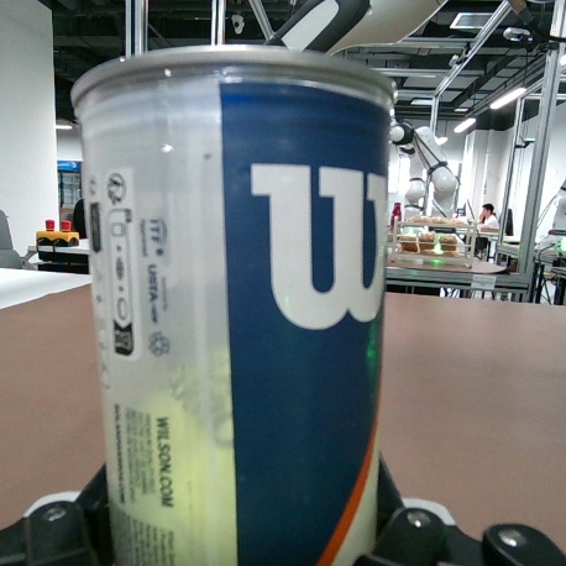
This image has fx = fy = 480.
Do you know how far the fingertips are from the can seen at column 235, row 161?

119 mm.

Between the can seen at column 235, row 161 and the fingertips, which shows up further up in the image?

The can seen at column 235, row 161.

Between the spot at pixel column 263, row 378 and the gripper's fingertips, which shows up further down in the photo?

The gripper's fingertips.

